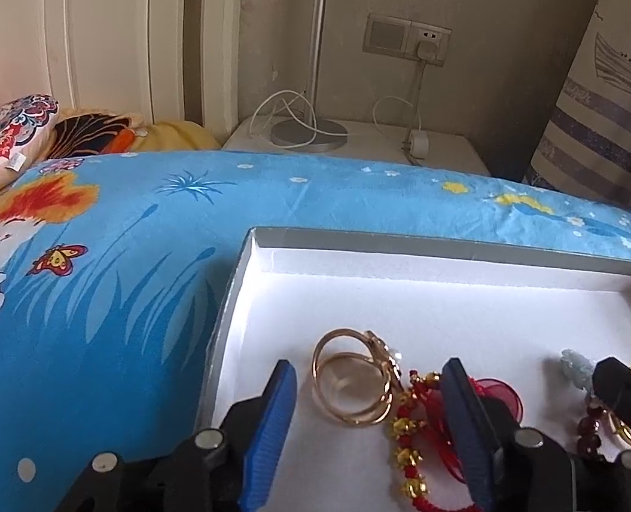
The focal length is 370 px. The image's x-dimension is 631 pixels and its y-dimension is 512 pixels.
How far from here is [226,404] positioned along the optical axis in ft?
0.465

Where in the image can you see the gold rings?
(351, 386)

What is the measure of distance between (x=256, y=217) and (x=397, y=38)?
0.636m

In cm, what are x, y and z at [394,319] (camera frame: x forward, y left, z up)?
(19.0, -4.1, -3.3)

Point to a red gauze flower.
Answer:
[508,391]

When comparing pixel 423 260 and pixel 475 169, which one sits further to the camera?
pixel 475 169

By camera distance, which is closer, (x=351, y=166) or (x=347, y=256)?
(x=347, y=256)

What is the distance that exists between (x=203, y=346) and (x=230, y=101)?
2.285 feet

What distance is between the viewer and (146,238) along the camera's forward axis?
0.228 meters

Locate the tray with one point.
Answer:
(431, 244)

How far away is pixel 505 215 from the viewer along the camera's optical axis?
27.1cm

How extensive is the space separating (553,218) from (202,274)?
11.47 inches

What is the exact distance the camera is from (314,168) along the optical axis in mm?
300

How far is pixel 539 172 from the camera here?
1.798 feet

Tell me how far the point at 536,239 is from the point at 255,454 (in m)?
0.272

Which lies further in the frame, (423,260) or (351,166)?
(351,166)

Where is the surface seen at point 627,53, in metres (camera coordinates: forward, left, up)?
(0.350, -0.459, 0.332)

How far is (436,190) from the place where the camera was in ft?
0.938

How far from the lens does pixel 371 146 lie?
690 mm

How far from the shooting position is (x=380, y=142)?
0.707 m
